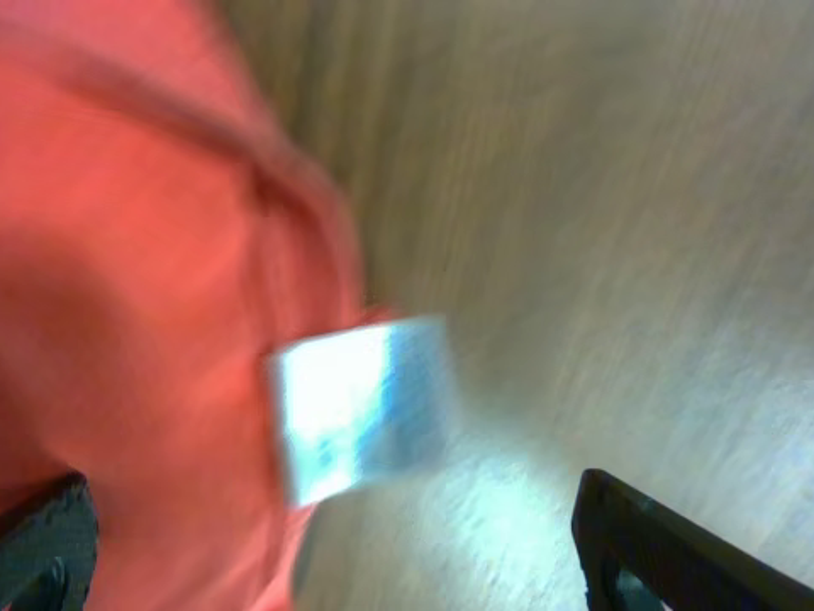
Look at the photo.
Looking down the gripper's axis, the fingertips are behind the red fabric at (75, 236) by 4.1 cm.
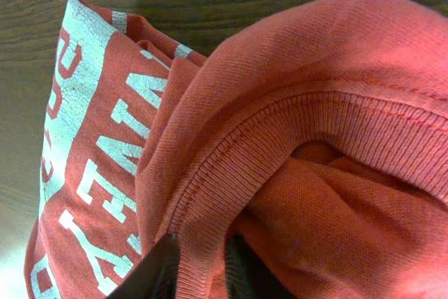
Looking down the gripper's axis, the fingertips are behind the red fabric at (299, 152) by 0.8 cm.
